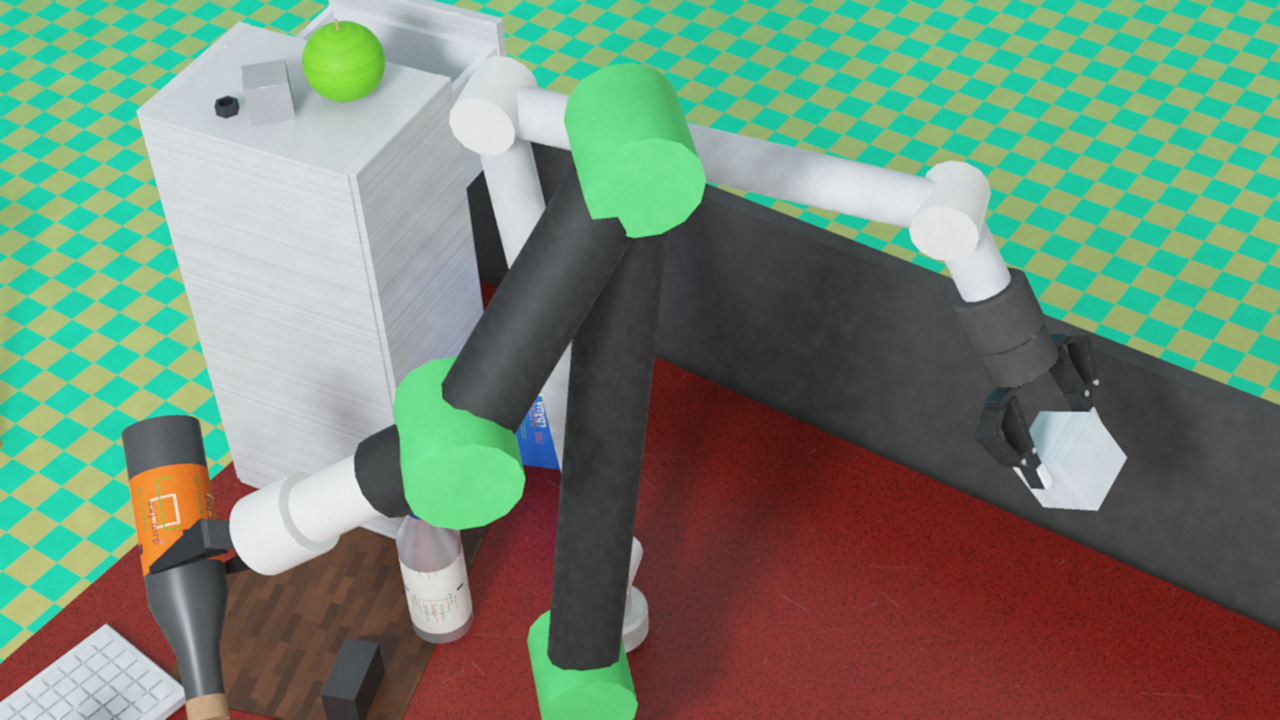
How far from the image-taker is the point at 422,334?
6.069 ft

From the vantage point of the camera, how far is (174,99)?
69.21 inches

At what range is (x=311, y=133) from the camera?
5.608 ft

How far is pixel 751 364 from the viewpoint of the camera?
2.112m

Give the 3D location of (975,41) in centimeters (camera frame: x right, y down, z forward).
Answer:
(68.2, -64.8, 397.0)

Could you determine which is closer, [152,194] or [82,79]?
[152,194]

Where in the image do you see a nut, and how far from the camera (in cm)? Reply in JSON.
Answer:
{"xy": [226, 107], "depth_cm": 172.7}

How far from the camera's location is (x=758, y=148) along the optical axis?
1.475 meters

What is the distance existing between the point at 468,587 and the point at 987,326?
2.063ft

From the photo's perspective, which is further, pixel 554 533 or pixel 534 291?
pixel 554 533

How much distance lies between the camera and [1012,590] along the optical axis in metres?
1.907

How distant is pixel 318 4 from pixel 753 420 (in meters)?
2.399

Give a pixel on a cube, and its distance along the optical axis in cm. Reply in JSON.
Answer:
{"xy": [268, 92], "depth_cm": 170.1}

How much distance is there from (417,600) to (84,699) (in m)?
0.326

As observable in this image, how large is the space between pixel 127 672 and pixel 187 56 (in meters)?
2.442

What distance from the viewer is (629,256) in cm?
131.1

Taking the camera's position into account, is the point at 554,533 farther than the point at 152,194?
No

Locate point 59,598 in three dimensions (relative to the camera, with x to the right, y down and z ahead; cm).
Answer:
(-89.1, 36.6, 299.7)

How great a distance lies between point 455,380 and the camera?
129.7 cm
